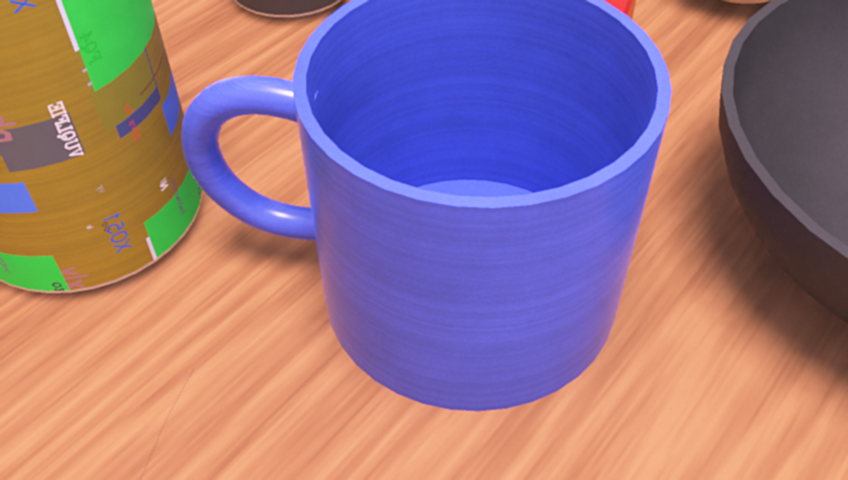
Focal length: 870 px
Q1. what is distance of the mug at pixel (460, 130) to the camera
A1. About 27.1 cm.

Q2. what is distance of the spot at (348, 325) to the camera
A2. About 23.2 cm.

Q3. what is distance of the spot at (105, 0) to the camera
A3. About 20.7 cm.

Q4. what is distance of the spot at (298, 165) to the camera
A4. About 29.8 cm.

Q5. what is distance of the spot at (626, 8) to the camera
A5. About 32.1 cm.

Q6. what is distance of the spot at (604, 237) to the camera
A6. About 19.5 cm.

